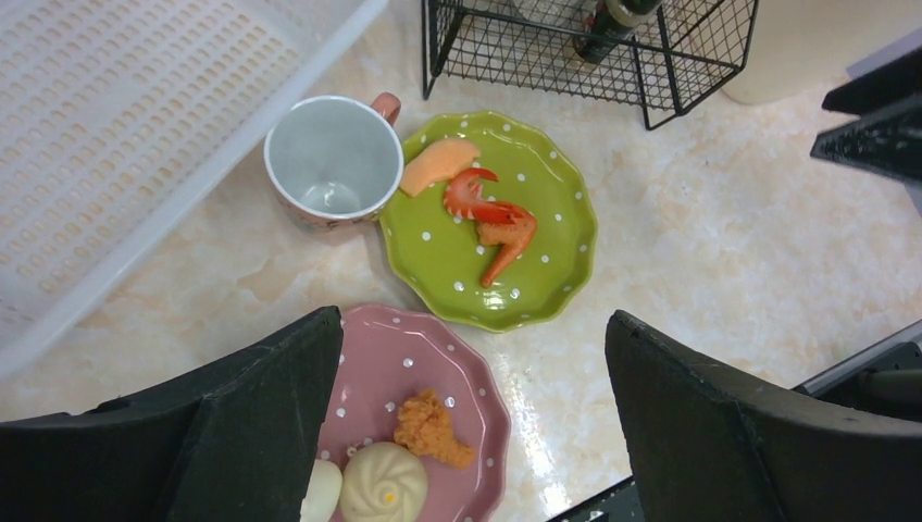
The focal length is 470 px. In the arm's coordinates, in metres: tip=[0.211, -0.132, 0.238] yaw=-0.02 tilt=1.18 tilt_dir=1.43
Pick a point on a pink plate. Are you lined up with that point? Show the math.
Pink plate: pixel (408, 356)
Where the gripper would land if lowered straight down: (383, 368)
Gap right in the picture ≈ 0.018 m
Gap up in the picture ≈ 0.010 m
Picture right, in the arm's axes = (cos(yaw), sin(yaw)) = (cos(-0.02), sin(-0.02)) = (1.000, -0.020)
Picture up, in the arm's axes = (-sin(yaw), cos(yaw)) = (0.020, 1.000)
Move = gap right × picture right + gap up × picture up = 0.018 × (1.000, -0.020) + 0.010 × (0.020, 1.000) = (0.018, 0.010) m
New position = tip + move = (0.211, -0.132) + (0.018, 0.010) = (0.229, -0.122) m
Length of the move = √(0.018² + 0.010²) = 0.021 m
Lined up (within 0.02 m)? 0.021 ≥ 0.02, so no
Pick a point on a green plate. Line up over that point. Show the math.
Green plate: pixel (436, 256)
Where the gripper would land if lowered straight down: (383, 368)
Gap right in the picture ≈ 0.038 m
Gap up in the picture ≈ 0.092 m
Picture right, in the arm's axes = (cos(yaw), sin(yaw)) = (cos(-0.02), sin(-0.02)) = (1.000, -0.020)
Picture up, in the arm's axes = (-sin(yaw), cos(yaw)) = (0.020, 1.000)
Move = gap right × picture right + gap up × picture up = 0.038 × (1.000, -0.020) + 0.092 × (0.020, 1.000) = (0.040, 0.091) m
New position = tip + move = (0.211, -0.132) + (0.040, 0.091) = (0.251, -0.041) m
Length of the move = √(0.040² + 0.091²) = 0.099 m
Lined up before moving (within 0.02 m)? 0.099 ≥ 0.02, so no
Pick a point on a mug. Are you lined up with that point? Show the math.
Mug: pixel (331, 147)
Where the gripper would land if lowered straight down: (383, 368)
Gap right in the picture ≈ -0.052 m
Gap up in the picture ≈ 0.150 m
Picture right, in the arm's axes = (cos(yaw), sin(yaw)) = (cos(-0.02), sin(-0.02)) = (1.000, -0.020)
Picture up, in the arm's axes = (-sin(yaw), cos(yaw)) = (0.020, 1.000)
Move = gap right × picture right + gap up × picture up = -0.052 × (1.000, -0.020) + 0.150 × (0.020, 1.000) = (-0.049, 0.151) m
New position = tip + move = (0.211, -0.132) + (-0.049, 0.151) = (0.162, 0.019) m
Length of the move = √((-0.049)² + 0.151²) = 0.159 m
Lined up (within 0.02 m)? 0.159 ≥ 0.02, so no
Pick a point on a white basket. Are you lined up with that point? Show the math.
White basket: pixel (148, 86)
Where the gripper would land if lowered straight down: (383, 368)
Gap right in the picture ≈ -0.191 m
Gap up in the picture ≈ 0.206 m
Picture right, in the arm's axes = (cos(yaw), sin(yaw)) = (cos(-0.02), sin(-0.02)) = (1.000, -0.020)
Picture up, in the arm's axes = (-sin(yaw), cos(yaw)) = (0.020, 1.000)
Move = gap right × picture right + gap up × picture up = -0.191 × (1.000, -0.020) + 0.206 × (0.020, 1.000) = (-0.187, 0.210) m
New position = tip + move = (0.211, -0.132) + (-0.187, 0.210) = (0.024, 0.078) m
Length of the move = √((-0.187)² + 0.210²) = 0.281 m
Lined up (within 0.02 m)? 0.281 ≥ 0.02, so no
